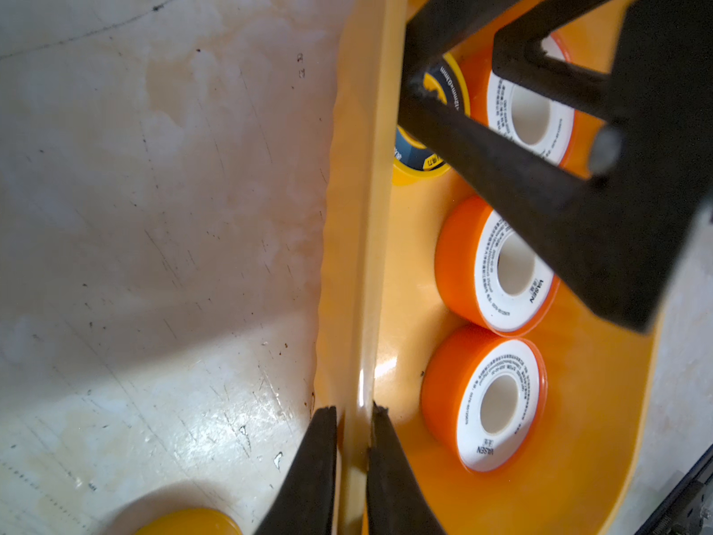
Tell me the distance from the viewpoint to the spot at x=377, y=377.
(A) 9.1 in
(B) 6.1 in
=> (B)
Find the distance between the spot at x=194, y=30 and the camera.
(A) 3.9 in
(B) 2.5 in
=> (A)
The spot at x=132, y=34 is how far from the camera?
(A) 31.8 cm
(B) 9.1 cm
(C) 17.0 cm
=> (B)
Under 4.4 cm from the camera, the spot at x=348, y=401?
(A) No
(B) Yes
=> (A)
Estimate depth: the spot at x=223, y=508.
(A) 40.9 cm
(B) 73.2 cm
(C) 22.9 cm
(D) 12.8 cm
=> (D)
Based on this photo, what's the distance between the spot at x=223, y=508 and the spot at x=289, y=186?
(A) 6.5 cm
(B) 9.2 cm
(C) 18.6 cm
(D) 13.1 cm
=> (D)
